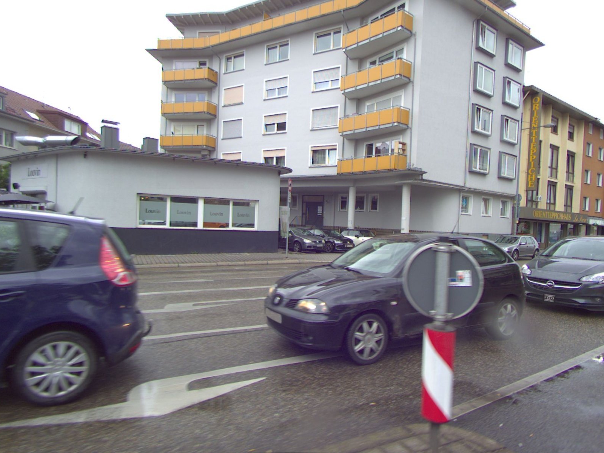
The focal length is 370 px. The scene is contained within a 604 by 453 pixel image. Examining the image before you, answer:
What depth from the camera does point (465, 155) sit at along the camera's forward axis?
26.3 meters

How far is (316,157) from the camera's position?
1135 inches

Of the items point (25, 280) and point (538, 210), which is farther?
point (538, 210)

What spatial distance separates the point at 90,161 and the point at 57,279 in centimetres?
1400

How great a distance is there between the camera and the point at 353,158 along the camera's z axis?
24.8 metres

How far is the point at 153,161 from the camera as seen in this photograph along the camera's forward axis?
1597cm

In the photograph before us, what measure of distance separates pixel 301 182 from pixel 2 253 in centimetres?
2624

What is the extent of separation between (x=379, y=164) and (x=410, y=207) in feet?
19.3

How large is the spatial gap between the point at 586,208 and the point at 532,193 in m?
12.6

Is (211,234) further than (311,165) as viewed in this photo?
No

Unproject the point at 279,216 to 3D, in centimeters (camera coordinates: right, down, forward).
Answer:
(-119, -51, 1949)

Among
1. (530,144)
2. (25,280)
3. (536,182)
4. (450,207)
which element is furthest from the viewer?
(536,182)

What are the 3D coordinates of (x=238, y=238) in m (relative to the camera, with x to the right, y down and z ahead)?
(-3.05, 0.56, 17.83)

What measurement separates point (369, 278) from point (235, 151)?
2944 centimetres

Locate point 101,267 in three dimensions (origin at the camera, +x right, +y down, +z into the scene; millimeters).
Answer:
(-1812, 351, 3313)

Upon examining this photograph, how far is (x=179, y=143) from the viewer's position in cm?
3273

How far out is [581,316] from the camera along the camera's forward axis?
22.4 ft

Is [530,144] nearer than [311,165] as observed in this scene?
No

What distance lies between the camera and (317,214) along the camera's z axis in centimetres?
3262

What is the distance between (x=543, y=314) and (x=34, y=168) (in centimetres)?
2043

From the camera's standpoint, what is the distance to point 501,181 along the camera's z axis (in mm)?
29527

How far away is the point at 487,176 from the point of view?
28.2 meters

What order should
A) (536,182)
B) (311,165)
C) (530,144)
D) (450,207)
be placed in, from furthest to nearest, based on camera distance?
(536,182)
(530,144)
(311,165)
(450,207)
